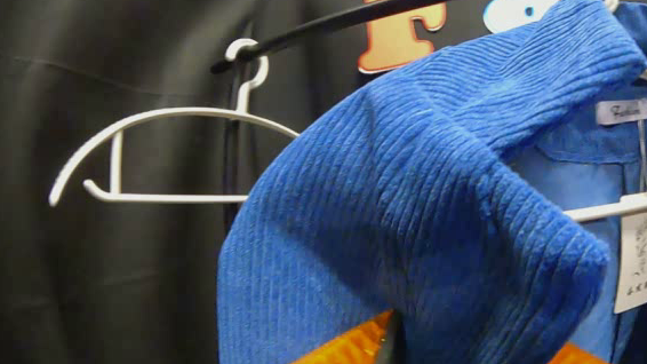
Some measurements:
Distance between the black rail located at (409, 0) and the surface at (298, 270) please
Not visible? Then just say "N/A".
22.6 centimeters.

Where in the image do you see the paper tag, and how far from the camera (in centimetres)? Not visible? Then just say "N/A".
(640, 259), 15.2 centimeters

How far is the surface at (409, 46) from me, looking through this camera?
75.5 centimeters.

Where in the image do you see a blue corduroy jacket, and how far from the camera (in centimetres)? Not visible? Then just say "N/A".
(429, 208), 9.4 centimeters

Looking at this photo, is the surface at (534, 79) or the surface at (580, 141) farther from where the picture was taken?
The surface at (580, 141).

